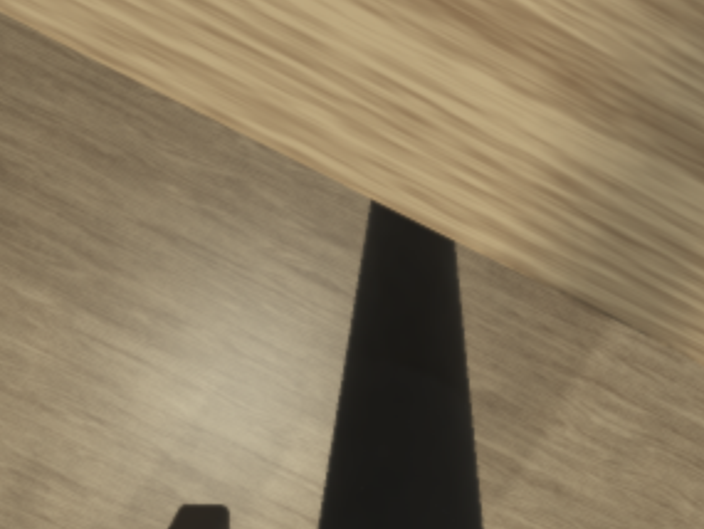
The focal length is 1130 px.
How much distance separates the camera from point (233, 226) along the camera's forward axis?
133.0cm

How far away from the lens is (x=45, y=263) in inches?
53.47

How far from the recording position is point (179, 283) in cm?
135.6

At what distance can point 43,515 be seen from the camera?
1466 millimetres

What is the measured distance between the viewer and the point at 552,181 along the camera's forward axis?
396mm

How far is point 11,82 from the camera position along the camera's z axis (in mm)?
1291
